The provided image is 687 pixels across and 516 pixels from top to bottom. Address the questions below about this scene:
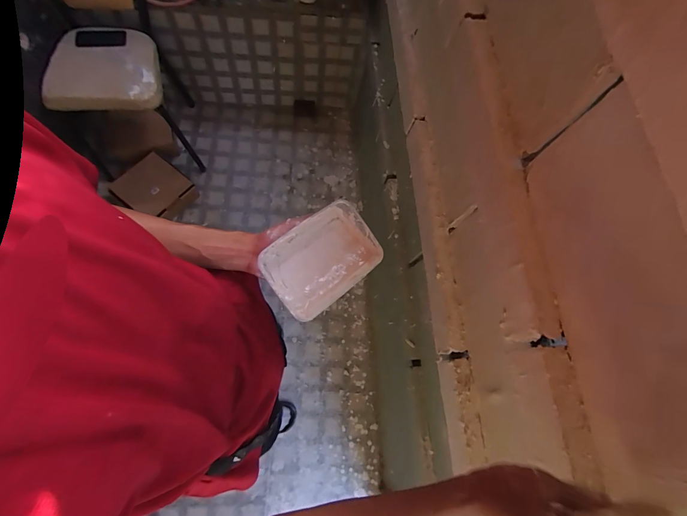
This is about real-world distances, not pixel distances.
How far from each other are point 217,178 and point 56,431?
1.57m

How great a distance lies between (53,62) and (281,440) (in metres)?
1.56

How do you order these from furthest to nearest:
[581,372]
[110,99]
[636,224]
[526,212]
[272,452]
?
1. [272,452]
2. [110,99]
3. [526,212]
4. [581,372]
5. [636,224]

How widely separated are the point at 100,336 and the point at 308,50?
62.43 inches

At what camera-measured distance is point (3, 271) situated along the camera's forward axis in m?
0.18

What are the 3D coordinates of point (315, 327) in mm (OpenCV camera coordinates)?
(-130, 316, 1539)

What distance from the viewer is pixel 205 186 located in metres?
1.59

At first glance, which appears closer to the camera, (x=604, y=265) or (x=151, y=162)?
(x=604, y=265)

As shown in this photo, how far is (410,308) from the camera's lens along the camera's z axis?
103.8 centimetres

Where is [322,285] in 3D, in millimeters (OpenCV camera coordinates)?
(-32, 41, 503)

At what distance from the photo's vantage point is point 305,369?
4.793 ft

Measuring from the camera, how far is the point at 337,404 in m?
1.44

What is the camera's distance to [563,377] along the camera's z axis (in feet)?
1.47

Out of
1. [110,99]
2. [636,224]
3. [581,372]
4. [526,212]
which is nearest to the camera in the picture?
[636,224]

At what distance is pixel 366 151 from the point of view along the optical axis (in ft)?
6.03

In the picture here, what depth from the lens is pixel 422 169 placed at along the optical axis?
2.918ft

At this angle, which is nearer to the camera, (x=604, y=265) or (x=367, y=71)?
(x=604, y=265)

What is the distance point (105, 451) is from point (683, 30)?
55.1cm

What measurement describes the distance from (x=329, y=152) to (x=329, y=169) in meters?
0.11

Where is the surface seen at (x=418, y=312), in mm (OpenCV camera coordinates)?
(225, 165, 1015)

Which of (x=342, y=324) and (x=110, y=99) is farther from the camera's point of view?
(x=342, y=324)

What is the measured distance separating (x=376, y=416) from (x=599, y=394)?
1.17 m

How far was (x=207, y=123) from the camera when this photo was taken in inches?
66.00
